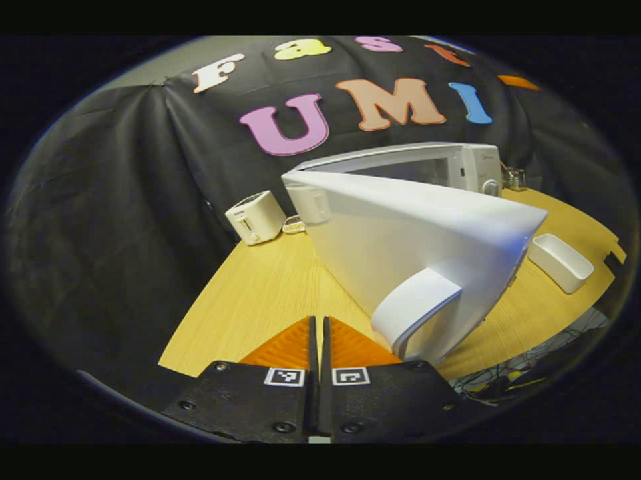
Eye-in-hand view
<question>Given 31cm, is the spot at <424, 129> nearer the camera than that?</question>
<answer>no</answer>
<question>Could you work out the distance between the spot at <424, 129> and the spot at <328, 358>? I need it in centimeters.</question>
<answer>Roughly 81.9cm.</answer>
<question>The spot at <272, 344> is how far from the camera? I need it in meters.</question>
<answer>Close to 0.102m.</answer>
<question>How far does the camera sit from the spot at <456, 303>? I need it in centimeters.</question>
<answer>Looks like 9.0cm.</answer>
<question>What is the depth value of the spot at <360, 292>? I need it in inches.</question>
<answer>10.0in, roughly.</answer>
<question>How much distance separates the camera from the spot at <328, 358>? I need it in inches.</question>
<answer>Depth: 3.5in.</answer>
